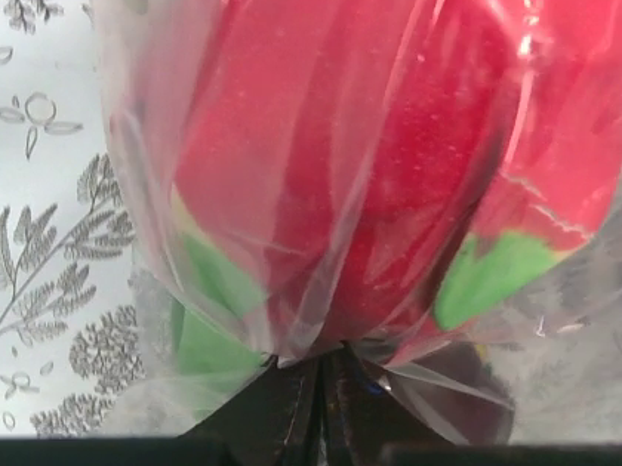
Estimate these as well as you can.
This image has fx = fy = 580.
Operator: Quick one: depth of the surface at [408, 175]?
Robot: Roughly 9.7 centimetres.
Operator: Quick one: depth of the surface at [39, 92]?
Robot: Roughly 16.3 centimetres.
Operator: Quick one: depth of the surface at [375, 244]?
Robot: Roughly 10.1 centimetres.
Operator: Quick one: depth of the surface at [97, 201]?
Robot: Roughly 17.7 centimetres.
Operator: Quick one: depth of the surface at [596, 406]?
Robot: Roughly 22.0 centimetres.
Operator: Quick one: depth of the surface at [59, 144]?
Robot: Roughly 16.9 centimetres.
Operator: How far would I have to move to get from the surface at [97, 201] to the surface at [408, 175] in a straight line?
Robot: Around 11.4 centimetres, point to point.
